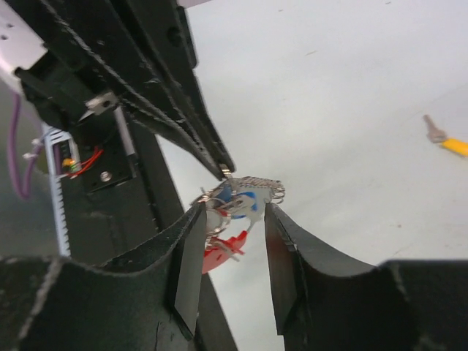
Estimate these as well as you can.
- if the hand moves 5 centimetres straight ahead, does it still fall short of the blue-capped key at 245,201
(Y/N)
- N.
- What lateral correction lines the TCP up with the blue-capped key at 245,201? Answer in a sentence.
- The left/right gap between the gripper fingers and the blue-capped key at 245,201 measures 0.6 centimetres to the right.
